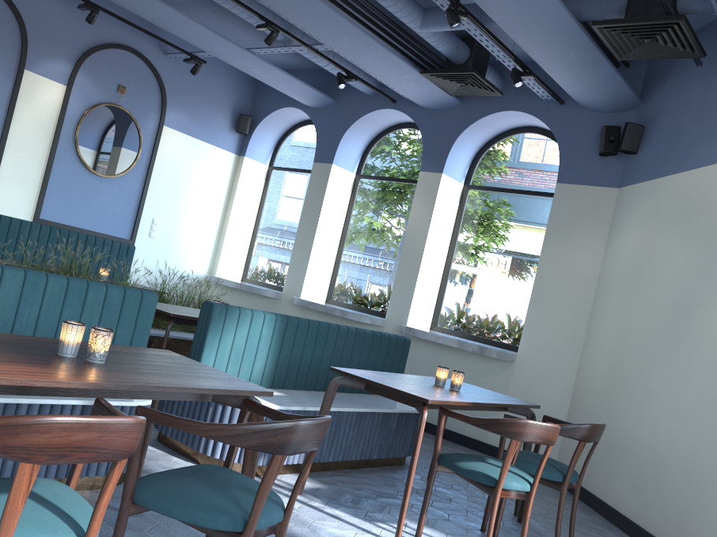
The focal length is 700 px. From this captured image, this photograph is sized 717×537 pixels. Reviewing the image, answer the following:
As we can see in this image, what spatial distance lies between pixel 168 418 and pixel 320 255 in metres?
6.61

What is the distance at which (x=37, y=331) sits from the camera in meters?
3.35

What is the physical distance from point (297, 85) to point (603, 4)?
13.1ft

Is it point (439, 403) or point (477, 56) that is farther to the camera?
point (477, 56)

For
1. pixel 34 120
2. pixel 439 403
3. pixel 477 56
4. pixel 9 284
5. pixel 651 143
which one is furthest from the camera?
pixel 34 120

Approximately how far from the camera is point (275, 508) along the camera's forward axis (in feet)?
7.48

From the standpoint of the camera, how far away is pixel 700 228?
197 inches

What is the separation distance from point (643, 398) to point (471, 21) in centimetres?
316

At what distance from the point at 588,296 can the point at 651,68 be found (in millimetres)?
2109

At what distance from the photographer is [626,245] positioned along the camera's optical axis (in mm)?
6013

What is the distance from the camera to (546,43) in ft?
17.6

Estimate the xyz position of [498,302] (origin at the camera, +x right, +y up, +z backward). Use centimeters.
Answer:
(148, -36, -747)

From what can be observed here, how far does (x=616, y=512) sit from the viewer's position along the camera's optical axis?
516cm

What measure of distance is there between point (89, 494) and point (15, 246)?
16.3 ft

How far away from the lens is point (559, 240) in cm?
666

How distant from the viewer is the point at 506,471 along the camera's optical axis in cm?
353

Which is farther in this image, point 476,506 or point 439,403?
point 476,506

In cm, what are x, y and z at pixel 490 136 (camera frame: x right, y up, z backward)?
(145, 146, -779)

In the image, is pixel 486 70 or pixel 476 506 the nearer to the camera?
pixel 476 506

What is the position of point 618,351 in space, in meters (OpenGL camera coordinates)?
(2.10, -0.67, -5.72)

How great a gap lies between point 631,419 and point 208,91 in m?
6.47

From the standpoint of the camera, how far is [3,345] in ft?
7.67

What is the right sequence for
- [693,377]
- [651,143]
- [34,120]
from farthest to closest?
[34,120] > [651,143] > [693,377]
